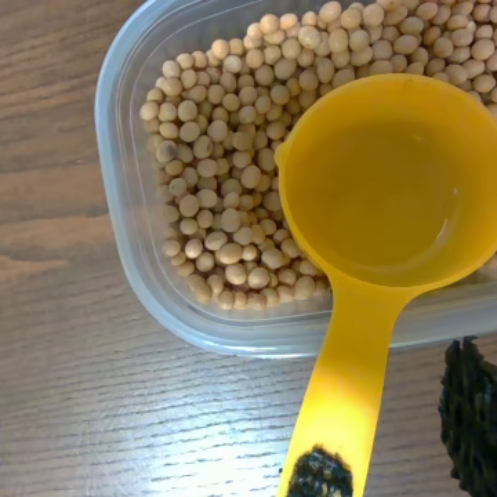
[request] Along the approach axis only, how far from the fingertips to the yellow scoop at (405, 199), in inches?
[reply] 2.7
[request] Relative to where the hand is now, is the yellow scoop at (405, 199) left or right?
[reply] right
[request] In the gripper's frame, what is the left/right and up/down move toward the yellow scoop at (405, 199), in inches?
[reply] 2.6 to the right; 1.0 up
